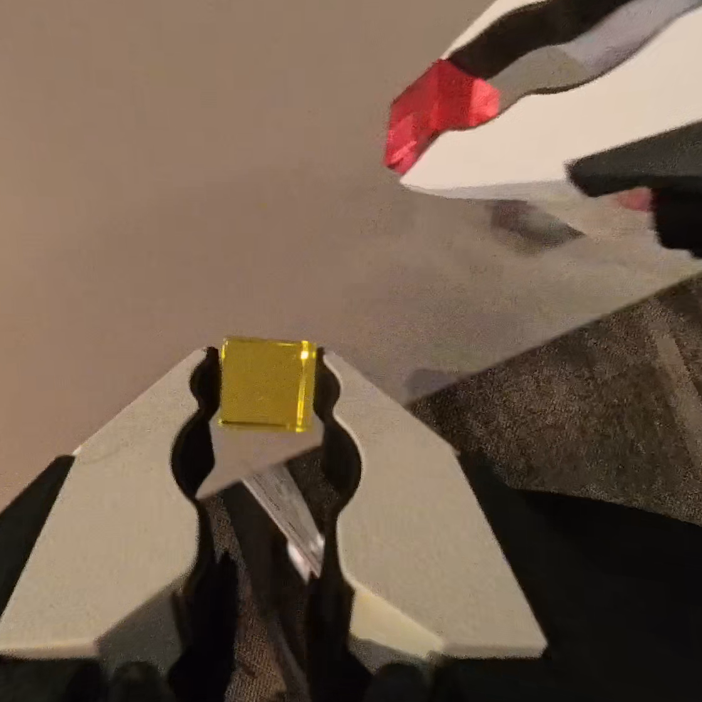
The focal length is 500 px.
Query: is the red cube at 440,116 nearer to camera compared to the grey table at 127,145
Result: Yes.
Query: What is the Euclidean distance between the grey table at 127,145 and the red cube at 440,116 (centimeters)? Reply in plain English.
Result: The estimated distance from the red cube at 440,116 to the grey table at 127,145 is 11.6cm.
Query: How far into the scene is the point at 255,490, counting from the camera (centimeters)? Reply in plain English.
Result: Relative to the camera, the point at 255,490 sits at a depth of 55.0cm.
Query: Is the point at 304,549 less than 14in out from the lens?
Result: No.
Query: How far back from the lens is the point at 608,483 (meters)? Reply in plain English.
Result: Looking through the camera, the point at 608,483 is about 0.962m away.
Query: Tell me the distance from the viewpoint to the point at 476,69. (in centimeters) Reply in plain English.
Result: Seen from the camera, the point at 476,69 lies at a depth of 17.3cm.
